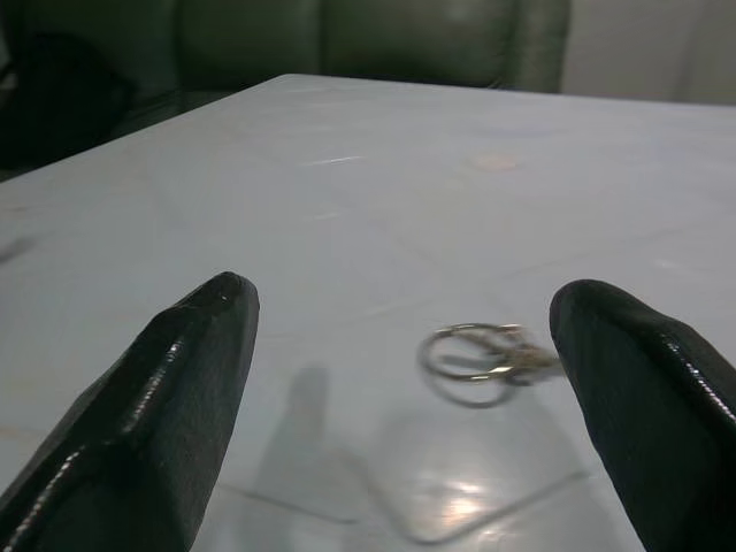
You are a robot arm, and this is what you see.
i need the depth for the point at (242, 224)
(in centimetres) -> 30.9
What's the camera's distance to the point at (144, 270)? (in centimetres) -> 25.6
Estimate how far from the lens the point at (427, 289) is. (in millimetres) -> 243
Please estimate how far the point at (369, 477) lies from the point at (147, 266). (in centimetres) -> 18.0
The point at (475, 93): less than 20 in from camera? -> no
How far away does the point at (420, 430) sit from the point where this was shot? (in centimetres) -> 16.4
